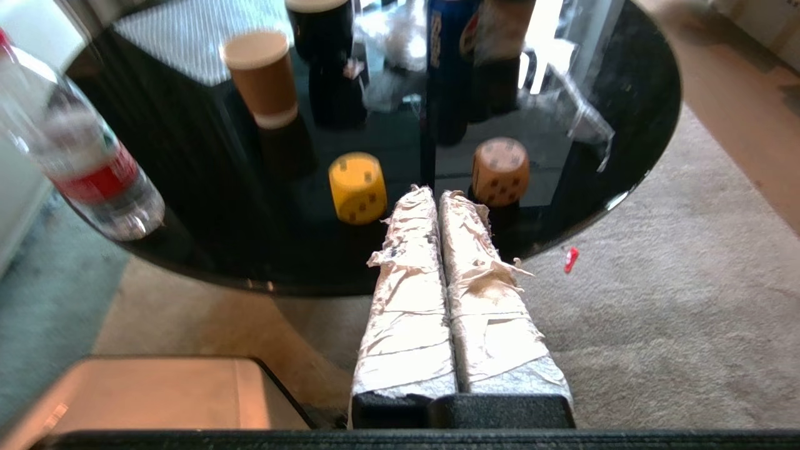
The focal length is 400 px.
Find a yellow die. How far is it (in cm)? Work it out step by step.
Position in the image: (354, 170)
Edges: (351, 152), (364, 223)
Size in pixels = sqrt((364 - 351)**2 + (223 - 152)**2) = 72 px
True size ~ 7.3 cm
Distance from the camera = focal length * true size / size in pixels = 400 * 7.3 / 72 = 40.6 cm
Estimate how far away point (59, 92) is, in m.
0.31
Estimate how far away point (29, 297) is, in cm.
87.5
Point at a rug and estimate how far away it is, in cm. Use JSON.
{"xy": [665, 320], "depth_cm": 77.6}
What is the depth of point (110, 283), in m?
0.89
